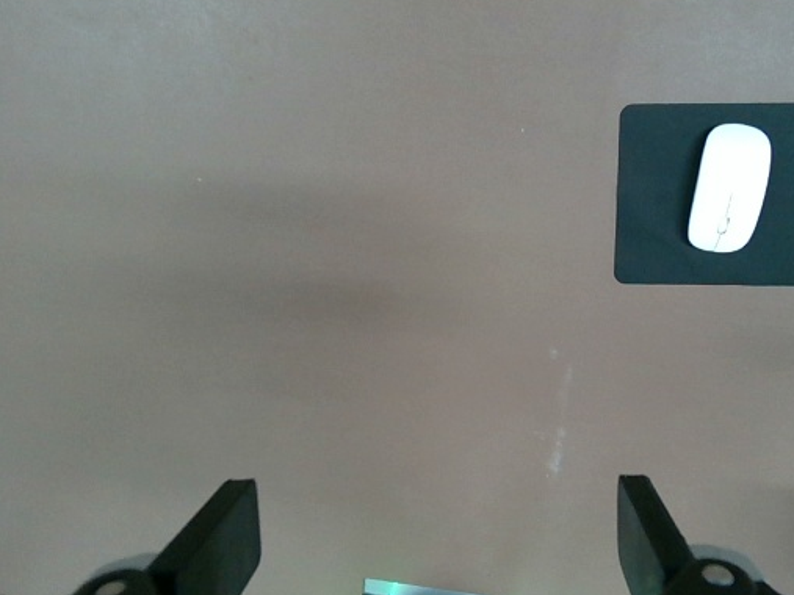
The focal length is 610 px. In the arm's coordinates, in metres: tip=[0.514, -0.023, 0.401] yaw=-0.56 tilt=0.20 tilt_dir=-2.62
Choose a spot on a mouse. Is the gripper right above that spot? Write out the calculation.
Mouse: pixel (733, 174)
Going straight down, the gripper lands at: (509, 210)
Offset right in the picture ≈ 0.193 m
Offset up in the picture ≈ 0.033 m
Picture right, in the arm's axes = (cos(yaw), sin(yaw)) = (cos(-0.56), sin(-0.56)) = (0.847, -0.531)
Picture up, in the arm's axes = (-sin(yaw), cos(yaw)) = (0.531, 0.847)
Move = offset right × picture right + offset up × picture up = 0.193 × (0.847, -0.531) + 0.033 × (0.531, 0.847) = (0.181, -0.075) m
New position = tip + move = (0.514, -0.023) + (0.181, -0.075) = (0.695, -0.098) m
Distance to move = √(0.181² + (-0.075)²) = 0.196 m
Lined up (within 0.02 m)? 0.196 ≥ 0.02, so no
